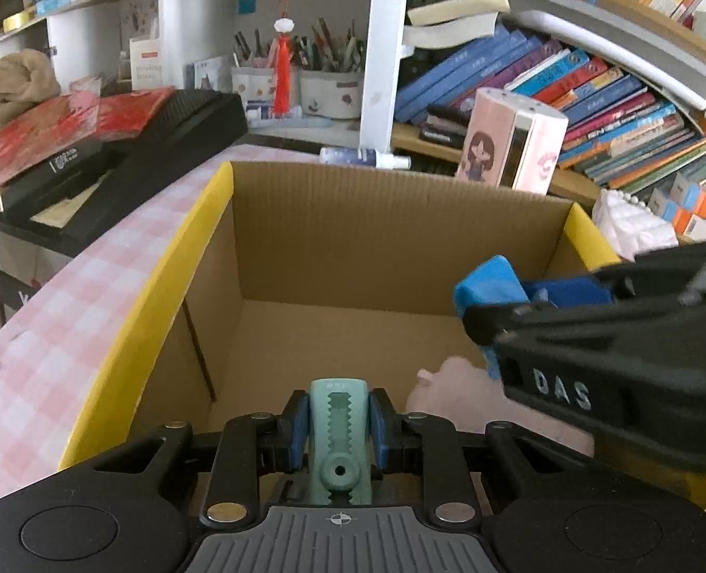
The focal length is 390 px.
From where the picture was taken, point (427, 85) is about 0.509 meters away.
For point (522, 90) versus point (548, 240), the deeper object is point (522, 90).
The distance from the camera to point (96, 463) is 0.065 meters.
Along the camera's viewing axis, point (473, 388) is 0.182 meters out.
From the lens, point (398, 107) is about 0.536 meters away.
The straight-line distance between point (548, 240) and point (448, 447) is 0.218 meters.
